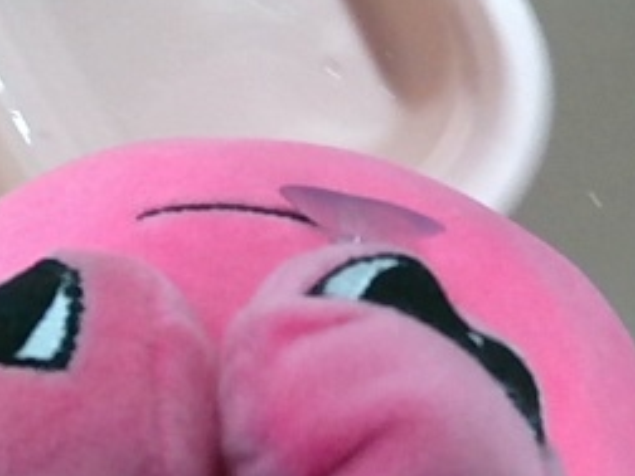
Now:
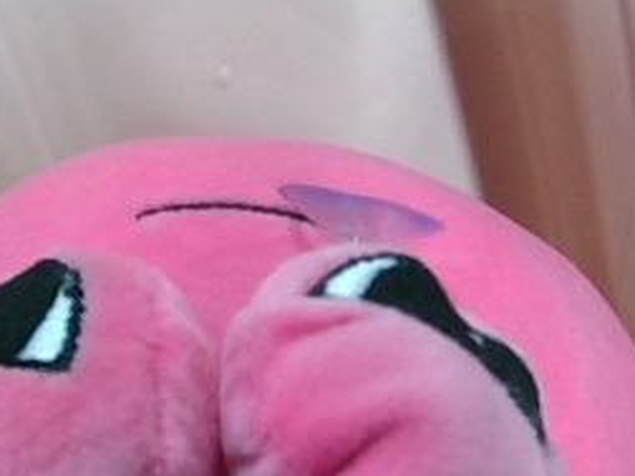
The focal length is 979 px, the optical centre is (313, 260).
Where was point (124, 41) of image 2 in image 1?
out of view
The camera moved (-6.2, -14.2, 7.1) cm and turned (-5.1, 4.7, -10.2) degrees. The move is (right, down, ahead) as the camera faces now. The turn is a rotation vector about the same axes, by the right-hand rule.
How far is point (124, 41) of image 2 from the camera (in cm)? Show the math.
In image 1: out of view, so can't triangulate
Depth by eye: about 32.6 cm
